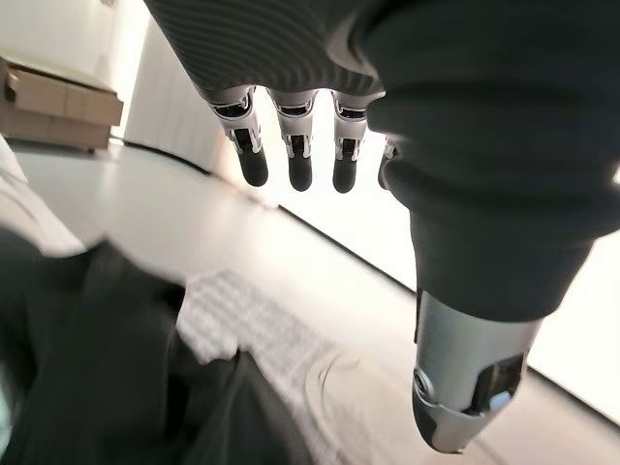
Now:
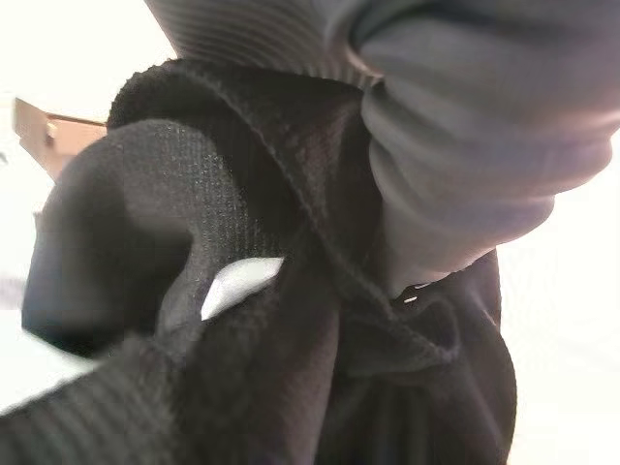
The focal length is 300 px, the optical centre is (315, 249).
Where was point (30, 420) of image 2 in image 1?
on the gripper
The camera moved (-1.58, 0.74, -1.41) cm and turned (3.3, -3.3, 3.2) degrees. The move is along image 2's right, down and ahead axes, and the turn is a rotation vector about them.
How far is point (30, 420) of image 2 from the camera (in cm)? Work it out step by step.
In image 1: it moves with the camera, so can't triangulate
Depth by eye ~ 4.2 cm
